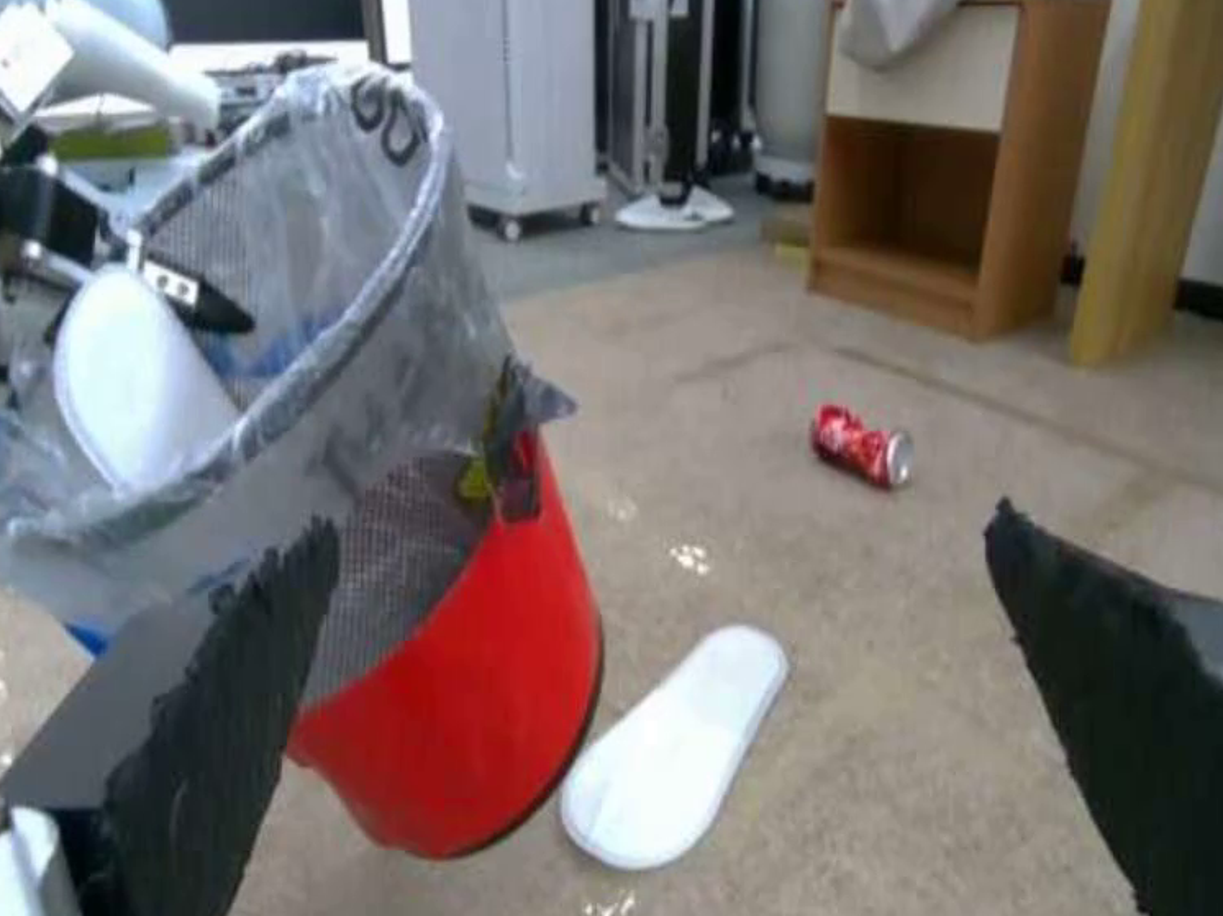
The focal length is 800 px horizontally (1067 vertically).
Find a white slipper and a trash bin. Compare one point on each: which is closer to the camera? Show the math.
White slipper: at (648, 789), depth ≈ 61.5 cm
Trash bin: at (390, 420), depth ≈ 31.2 cm
Comparison: 31.2 < 61.5
Closer to the camera: trash bin
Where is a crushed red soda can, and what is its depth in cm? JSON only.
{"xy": [856, 448], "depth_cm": 102.7}
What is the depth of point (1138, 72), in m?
1.256
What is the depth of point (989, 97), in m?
1.375
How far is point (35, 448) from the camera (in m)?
0.346
